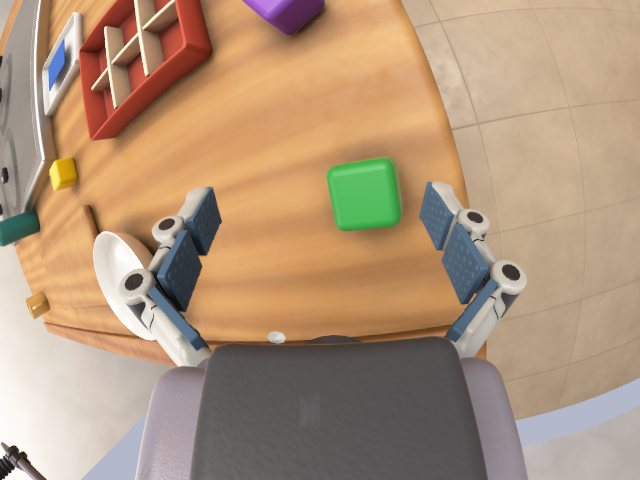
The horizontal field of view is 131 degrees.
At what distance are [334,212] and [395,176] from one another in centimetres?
5.1

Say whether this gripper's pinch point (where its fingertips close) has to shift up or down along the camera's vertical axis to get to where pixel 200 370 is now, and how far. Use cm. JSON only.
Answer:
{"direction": "down", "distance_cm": 4.7}

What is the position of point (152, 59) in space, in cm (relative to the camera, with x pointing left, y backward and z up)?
(19.1, -23.2, 20.6)

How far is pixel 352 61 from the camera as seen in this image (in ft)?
0.67

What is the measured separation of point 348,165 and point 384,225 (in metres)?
0.05

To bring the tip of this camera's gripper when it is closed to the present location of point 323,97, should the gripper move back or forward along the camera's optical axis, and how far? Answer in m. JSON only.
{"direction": "forward", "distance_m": 0.083}

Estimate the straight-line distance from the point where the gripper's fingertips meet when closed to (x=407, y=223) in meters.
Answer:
0.12

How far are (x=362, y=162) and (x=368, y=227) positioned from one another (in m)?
0.05

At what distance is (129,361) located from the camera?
1.60 meters

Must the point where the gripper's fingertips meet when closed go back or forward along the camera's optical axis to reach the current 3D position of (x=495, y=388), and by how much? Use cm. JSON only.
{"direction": "back", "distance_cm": 9.6}

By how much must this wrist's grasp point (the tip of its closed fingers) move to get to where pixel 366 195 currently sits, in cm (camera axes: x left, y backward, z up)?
(-3.2, -5.0, 1.0)

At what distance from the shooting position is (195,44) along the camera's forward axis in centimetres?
20.7

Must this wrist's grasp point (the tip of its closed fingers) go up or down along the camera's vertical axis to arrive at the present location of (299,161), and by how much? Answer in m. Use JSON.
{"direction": "up", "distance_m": 0.051}

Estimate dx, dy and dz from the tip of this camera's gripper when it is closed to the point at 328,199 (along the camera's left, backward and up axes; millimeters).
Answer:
(-7, -113, 16)

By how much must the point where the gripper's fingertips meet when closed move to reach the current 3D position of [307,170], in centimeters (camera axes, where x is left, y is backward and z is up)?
(1.2, -11.0, 4.3)

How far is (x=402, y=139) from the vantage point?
21.3 cm

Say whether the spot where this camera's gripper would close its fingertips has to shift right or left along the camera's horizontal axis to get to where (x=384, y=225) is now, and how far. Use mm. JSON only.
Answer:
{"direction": "right", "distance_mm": 45}

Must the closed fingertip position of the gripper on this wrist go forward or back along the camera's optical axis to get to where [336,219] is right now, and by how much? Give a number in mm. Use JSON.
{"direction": "forward", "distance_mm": 65}

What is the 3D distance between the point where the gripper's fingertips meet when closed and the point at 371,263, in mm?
136

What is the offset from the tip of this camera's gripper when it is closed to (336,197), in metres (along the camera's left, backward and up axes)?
(-0.011, -0.058, 0.010)
